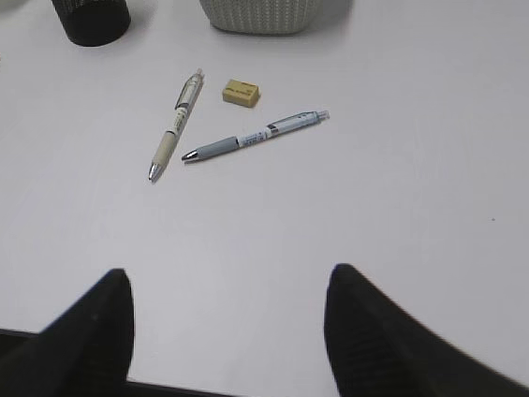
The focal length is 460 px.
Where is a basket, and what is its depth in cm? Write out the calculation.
Position in the image: (267, 17)
Opposite edges: (207, 16), (315, 16)
Size in the image = 315 - 207 = 108 px
Real size: about 11.7 cm
Depth = focal length * real size / size in the image = 460 * 11.7 / 108 = 49.8 cm
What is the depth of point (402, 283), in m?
0.34
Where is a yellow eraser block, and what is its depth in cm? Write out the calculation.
Position in the image: (240, 93)
Opposite edges: (223, 89), (259, 97)
Size in the image = sqrt((259 - 223)^2 + (97 - 89)^2) = 37 px
Real size: about 3.6 cm
Depth = focal length * real size / size in the image = 460 * 3.6 / 37 = 44.8 cm
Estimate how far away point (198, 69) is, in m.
0.49
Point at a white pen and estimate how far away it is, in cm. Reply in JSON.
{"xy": [192, 87], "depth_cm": 46.5}
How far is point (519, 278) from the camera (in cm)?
33.4
